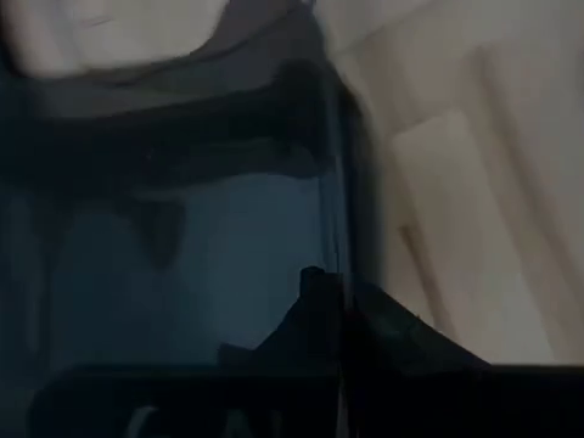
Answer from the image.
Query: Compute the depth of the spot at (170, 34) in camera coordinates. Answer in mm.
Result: 269 mm
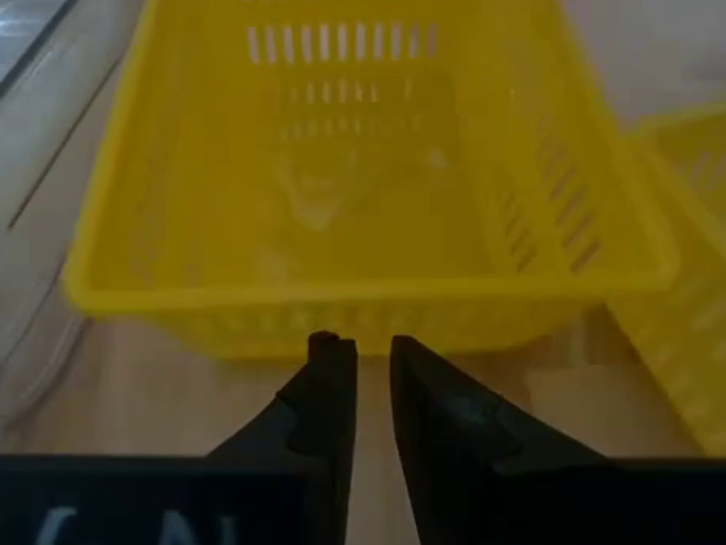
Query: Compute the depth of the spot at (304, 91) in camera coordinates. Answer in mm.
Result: 207 mm
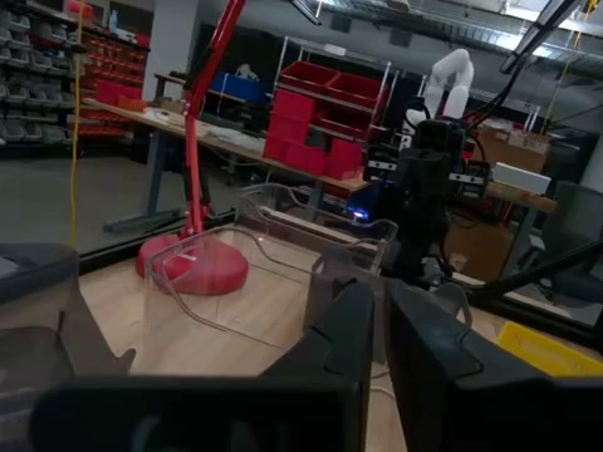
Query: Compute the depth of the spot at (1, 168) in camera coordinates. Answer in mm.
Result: 3497 mm
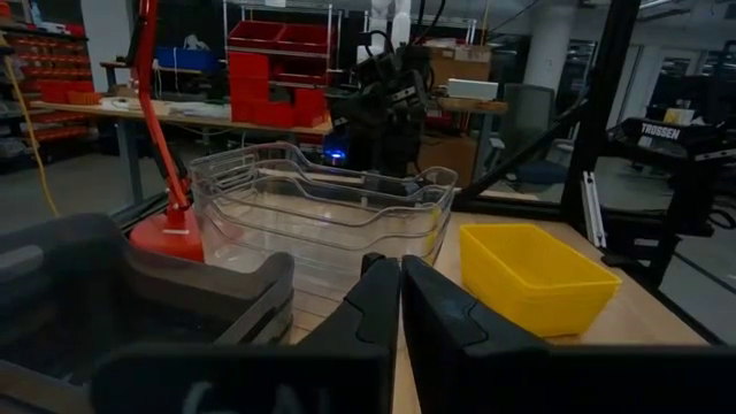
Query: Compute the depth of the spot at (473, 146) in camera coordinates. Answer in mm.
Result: 2685 mm
